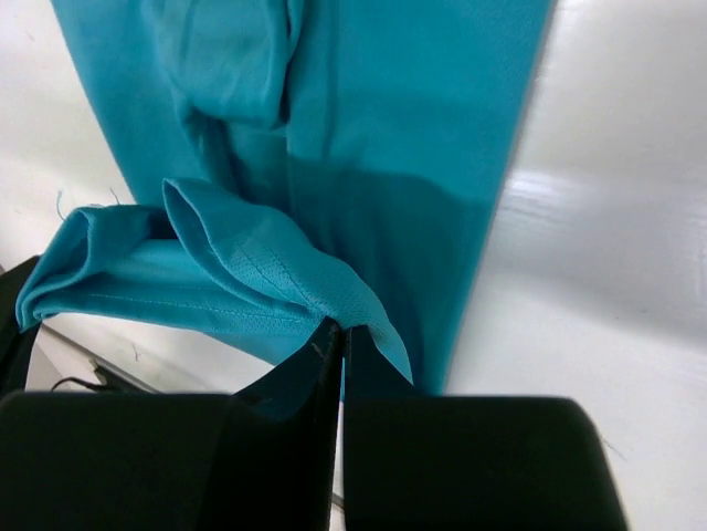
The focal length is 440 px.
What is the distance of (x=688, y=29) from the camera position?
0.368ft

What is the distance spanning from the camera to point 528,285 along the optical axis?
0.595ft

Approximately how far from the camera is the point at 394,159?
0.18 metres

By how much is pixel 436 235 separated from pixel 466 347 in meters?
0.07

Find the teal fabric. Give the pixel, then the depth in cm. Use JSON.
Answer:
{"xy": [376, 133], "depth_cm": 17.4}

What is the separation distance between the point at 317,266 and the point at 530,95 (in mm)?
90

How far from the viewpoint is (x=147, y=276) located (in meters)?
0.19

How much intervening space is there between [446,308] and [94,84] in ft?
0.74

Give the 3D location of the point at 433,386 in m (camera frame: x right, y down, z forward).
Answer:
(0.040, 0.071, 0.248)

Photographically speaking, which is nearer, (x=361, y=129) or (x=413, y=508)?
(x=413, y=508)

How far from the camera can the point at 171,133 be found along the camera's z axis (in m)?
0.23

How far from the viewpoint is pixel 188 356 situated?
0.43m

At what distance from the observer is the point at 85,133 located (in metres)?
0.29

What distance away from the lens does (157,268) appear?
184 millimetres

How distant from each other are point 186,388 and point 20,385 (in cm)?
27.7

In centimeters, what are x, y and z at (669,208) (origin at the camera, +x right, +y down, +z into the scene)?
(9.8, -1.7, 13.8)

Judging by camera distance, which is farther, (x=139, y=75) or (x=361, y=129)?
(x=139, y=75)

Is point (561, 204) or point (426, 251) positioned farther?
point (426, 251)
